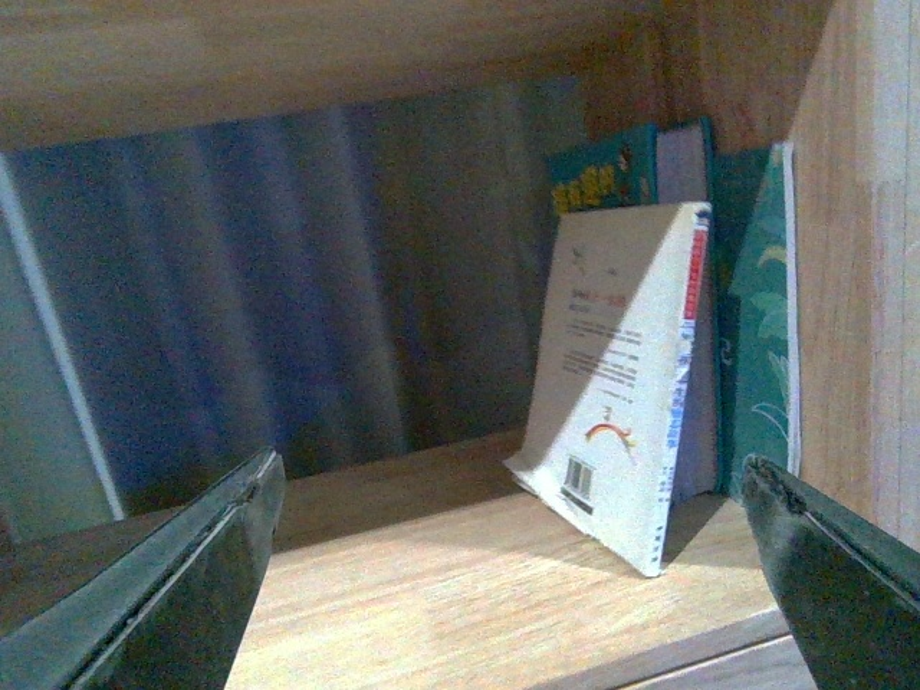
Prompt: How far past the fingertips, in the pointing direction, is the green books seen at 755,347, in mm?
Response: 209mm

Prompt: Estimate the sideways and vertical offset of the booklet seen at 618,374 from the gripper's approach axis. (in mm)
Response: right 87mm, then down 113mm

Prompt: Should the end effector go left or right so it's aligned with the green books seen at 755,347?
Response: right

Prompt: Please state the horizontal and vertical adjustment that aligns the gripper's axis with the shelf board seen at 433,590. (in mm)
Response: left 24mm, then down 227mm

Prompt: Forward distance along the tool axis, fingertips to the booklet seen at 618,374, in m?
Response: 0.213m

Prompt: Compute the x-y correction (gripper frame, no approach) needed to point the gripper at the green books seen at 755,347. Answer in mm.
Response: right 162mm, then down 92mm

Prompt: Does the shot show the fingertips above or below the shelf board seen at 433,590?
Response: above

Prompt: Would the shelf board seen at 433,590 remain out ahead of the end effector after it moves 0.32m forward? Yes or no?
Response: no

